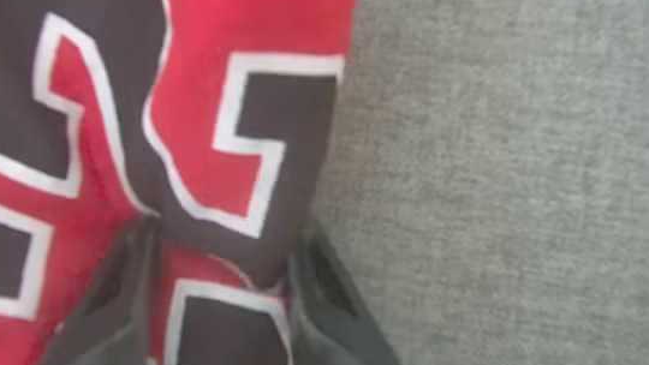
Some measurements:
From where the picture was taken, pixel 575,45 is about 10.1 cm away.
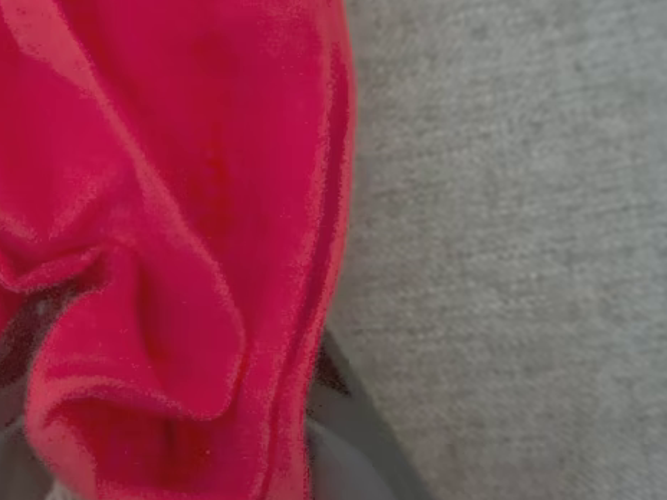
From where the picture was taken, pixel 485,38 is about 9.9 cm away.
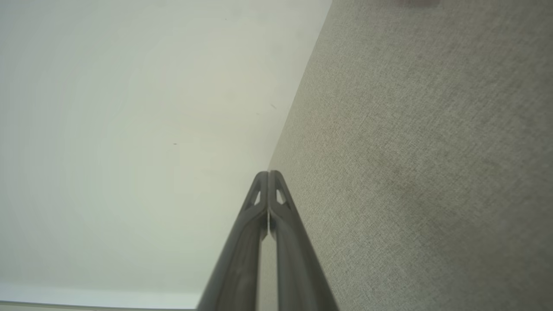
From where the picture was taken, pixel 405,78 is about 17.7 cm away.
